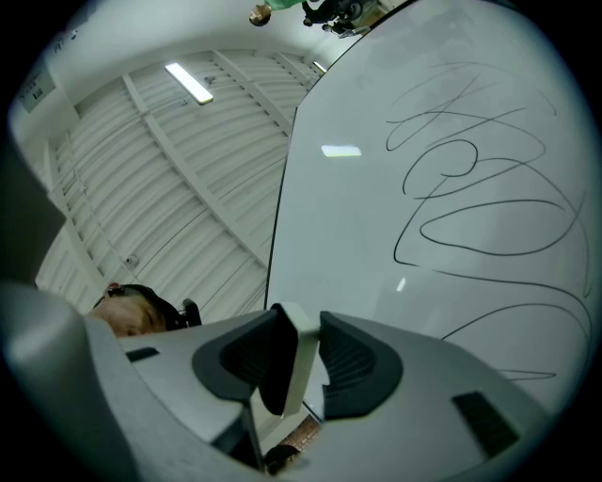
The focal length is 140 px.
Question: If you stretched a string from the surface at (238, 335) straight to the surface at (415, 174), how long would it be, in cm? Reply in plain English.
Answer: Approximately 23.5cm.

Question: Report the depth value at the surface at (242, 146). [cm] Reply in plain English.
Answer: About 166.4cm.

Question: camera to the surface at (238, 335) longer than camera to the surface at (341, 113)?
Answer: no

Question: how far away is the surface at (225, 316) from the camera in this shot
[cm] Reply in plain English.
Answer: About 141.6cm from the camera.

Question: How much is the distance from the surface at (326, 269) to the surface at (341, 113), in cm? Reply in plain English.
Answer: Estimated: 39.2cm.

Question: Based on this photo, what's the distance between the surface at (342, 232) and the surface at (225, 316), in cm? Reply in plain English.
Answer: Close to 175.1cm.

